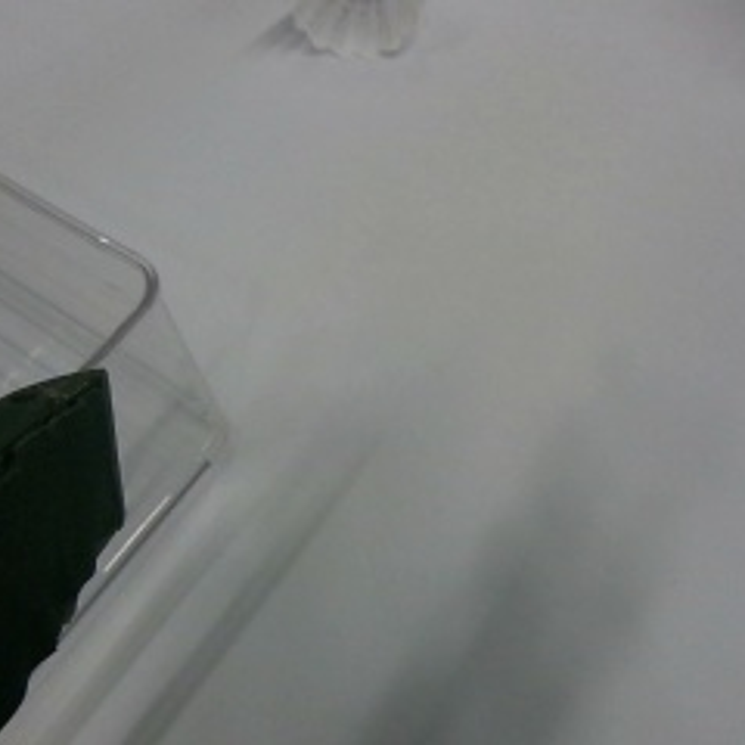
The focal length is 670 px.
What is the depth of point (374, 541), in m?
0.19
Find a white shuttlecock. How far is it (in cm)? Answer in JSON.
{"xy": [367, 35], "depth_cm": 30.6}
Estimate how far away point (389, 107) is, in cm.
28.1
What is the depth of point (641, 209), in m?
0.25
